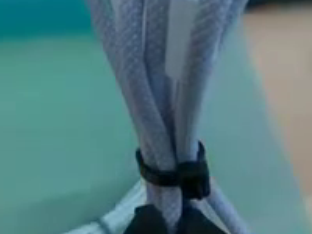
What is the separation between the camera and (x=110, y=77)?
347 mm

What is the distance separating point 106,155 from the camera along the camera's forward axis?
1.073 feet

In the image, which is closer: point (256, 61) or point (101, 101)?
point (101, 101)

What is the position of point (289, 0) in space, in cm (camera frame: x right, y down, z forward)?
(11.4, -10.0, 45.1)

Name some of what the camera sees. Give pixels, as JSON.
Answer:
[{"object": "black tie", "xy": [174, 178]}]

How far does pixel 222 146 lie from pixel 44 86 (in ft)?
0.449

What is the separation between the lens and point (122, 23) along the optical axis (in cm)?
8.8

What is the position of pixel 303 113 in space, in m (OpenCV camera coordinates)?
(0.119, -0.003, 0.420)

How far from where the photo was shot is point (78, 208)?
306mm

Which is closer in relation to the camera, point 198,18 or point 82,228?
point 198,18

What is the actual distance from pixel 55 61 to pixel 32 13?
39mm

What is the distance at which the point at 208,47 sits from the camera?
84 mm

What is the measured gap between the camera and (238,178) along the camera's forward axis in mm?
371

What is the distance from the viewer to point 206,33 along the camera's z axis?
8.3 cm

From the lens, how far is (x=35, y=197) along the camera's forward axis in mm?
297

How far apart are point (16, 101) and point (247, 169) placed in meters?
0.175

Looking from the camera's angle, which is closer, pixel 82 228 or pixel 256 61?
pixel 82 228
